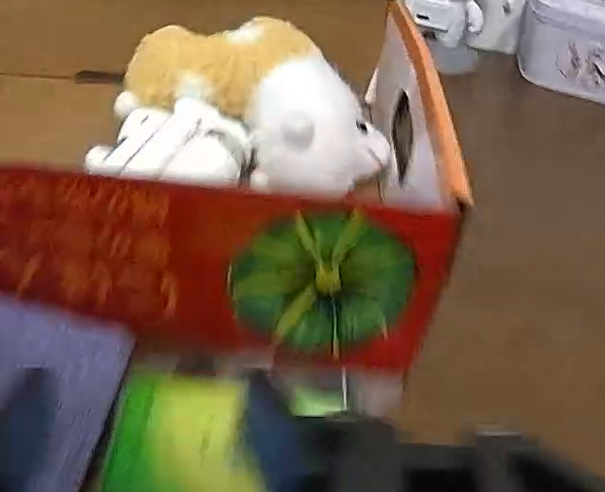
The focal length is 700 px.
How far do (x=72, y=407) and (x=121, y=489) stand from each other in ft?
0.131

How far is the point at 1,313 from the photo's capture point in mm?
214

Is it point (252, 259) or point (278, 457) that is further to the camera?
point (252, 259)

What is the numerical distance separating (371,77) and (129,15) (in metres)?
0.147

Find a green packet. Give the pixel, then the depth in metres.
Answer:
(193, 454), 0.179 metres

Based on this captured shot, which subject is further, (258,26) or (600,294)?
(258,26)

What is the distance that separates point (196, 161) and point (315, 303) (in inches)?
3.77

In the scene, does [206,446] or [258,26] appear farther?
[258,26]

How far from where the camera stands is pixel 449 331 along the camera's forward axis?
10.34 inches

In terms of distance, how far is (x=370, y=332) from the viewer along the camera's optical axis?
0.741ft

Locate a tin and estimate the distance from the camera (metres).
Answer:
(588,45), 0.464 metres

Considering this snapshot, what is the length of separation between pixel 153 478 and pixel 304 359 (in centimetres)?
7.7

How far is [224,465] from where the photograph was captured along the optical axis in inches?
6.99

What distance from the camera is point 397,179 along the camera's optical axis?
0.988ft

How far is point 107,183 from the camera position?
0.640ft

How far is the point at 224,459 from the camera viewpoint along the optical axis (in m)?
0.179

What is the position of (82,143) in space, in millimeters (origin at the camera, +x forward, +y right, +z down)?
(344, -112, -53)

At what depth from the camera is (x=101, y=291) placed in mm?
221

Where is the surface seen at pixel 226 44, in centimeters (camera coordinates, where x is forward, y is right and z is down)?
(33.4, -3.5, -9.9)
